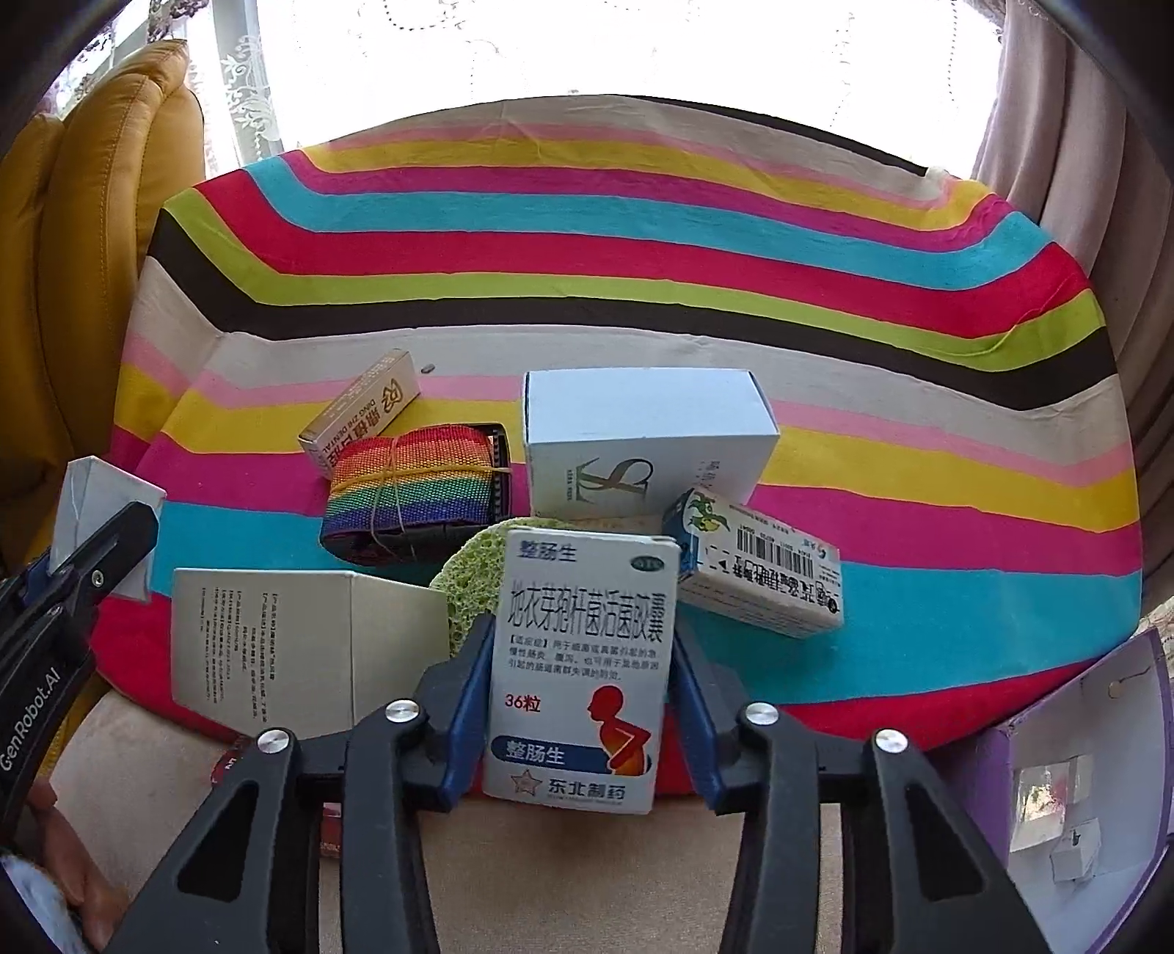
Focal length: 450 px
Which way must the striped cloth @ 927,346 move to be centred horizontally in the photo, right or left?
Left
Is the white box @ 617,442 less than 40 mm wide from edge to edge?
No
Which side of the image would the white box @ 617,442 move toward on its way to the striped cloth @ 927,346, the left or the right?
Right
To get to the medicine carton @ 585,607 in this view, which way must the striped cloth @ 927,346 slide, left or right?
Left
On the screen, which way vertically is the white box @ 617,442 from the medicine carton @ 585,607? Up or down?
Up
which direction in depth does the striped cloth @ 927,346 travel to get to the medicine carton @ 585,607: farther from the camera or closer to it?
Closer
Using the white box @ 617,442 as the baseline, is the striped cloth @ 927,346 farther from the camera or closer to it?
Farther
